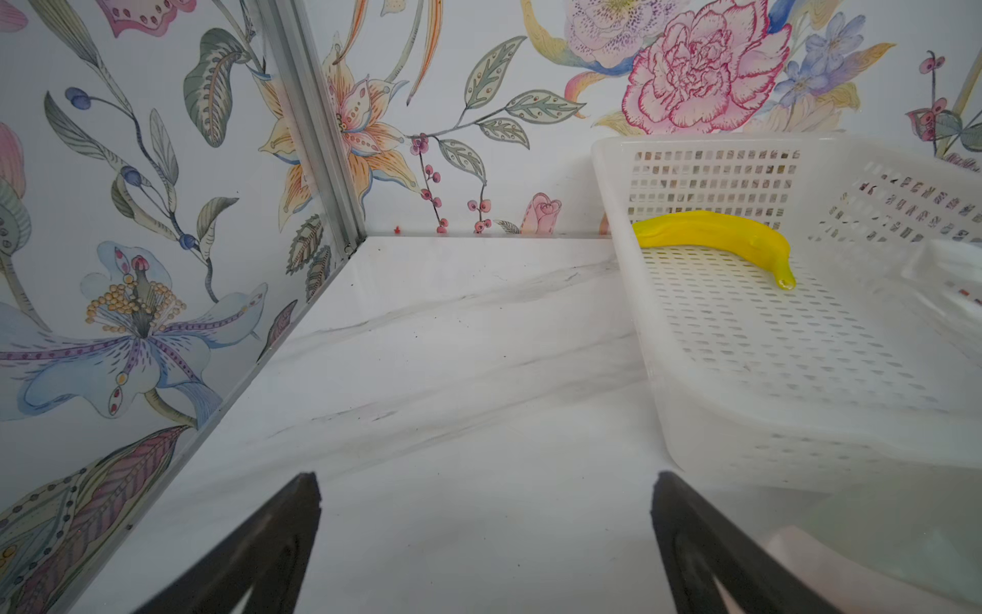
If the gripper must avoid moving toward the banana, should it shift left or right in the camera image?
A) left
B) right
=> A
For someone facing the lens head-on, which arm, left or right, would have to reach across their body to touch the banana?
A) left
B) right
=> B
